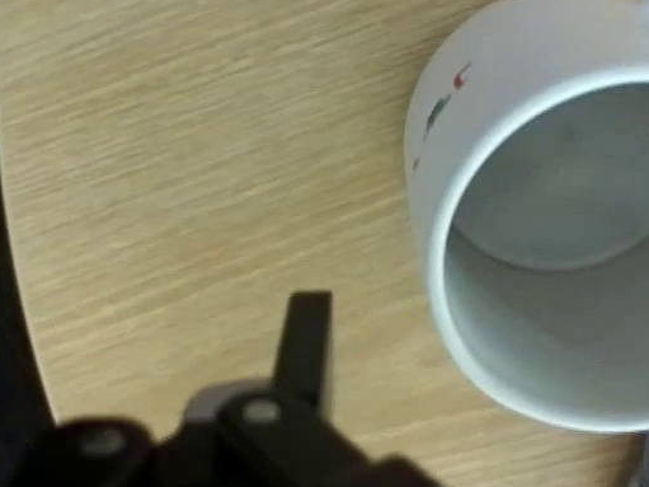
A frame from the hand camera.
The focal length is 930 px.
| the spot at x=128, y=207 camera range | 32cm. |
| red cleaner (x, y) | Not visible. |
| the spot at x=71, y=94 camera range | 31cm. |
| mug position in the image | x=574, y=176 |
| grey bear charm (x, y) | Can't see any grey bear charm. |
